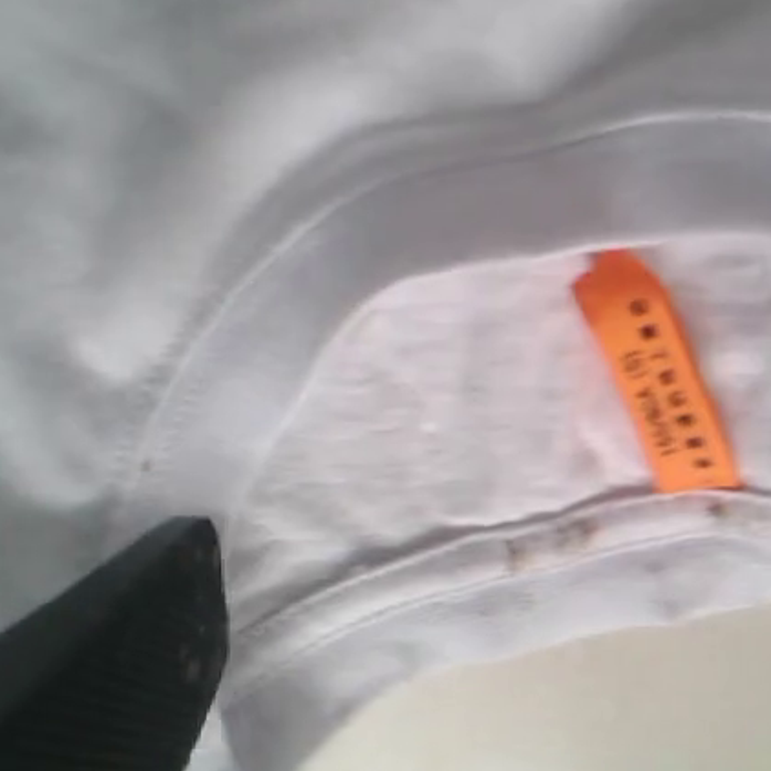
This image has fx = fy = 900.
Question: How big a vertical shift, in the gripper's frame, aims the gripper at the orange tag @ (629, 309)?
A: 28 millimetres up
B: 28 millimetres down
Answer: A

Question: How far do the fingertips need to slide left or right to match up with the orange tag @ (629, 309)?
Answer: 17 millimetres to the right

Question: how far do I still have to push forward to be even with the cloth @ (276, 190)
A: 17 millimetres
B: 34 millimetres
C: 24 millimetres
D: 12 millimetres
Answer: B

Question: Would a move to the left bring the gripper in line with the cloth @ (276, 190)?
A: Yes
B: No
Answer: A

Question: What's the approach-axis offset to the orange tag @ (629, 309) from the fingertips?
A: 32 millimetres
B: 48 millimetres
Answer: A

